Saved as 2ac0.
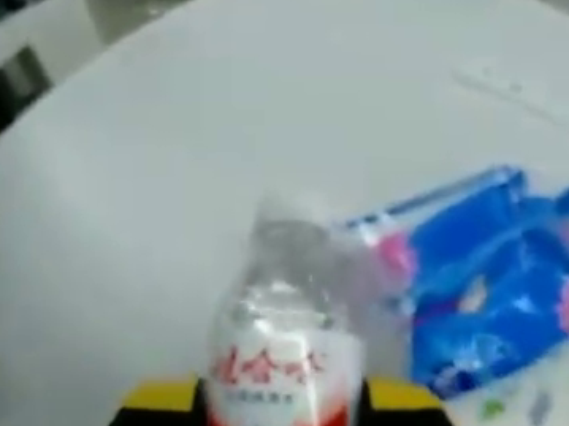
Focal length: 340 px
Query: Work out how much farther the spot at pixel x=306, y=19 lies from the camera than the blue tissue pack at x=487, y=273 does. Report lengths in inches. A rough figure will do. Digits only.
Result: 9
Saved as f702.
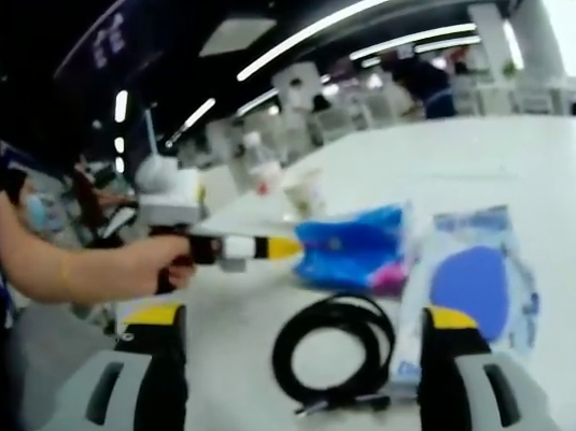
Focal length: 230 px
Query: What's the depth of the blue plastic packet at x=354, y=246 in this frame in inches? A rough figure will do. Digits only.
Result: 9
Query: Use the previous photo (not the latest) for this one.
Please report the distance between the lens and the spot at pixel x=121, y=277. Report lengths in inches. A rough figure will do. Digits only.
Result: 7
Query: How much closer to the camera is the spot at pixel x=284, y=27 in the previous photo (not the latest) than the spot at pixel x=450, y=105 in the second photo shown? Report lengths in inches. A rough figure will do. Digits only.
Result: 61
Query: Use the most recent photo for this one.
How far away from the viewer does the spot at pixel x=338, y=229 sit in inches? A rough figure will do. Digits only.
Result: 9
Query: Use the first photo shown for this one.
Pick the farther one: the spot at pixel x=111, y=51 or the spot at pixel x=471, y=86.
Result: spot at pixel x=111, y=51
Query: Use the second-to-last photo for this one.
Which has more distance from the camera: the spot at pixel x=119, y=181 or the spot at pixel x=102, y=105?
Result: spot at pixel x=102, y=105
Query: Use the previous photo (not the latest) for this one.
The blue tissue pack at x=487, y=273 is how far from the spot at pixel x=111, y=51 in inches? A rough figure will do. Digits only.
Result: 20
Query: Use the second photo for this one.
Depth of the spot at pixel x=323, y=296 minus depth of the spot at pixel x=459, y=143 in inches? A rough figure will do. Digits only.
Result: -9
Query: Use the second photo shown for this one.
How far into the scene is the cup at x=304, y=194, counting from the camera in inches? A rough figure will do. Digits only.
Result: 14
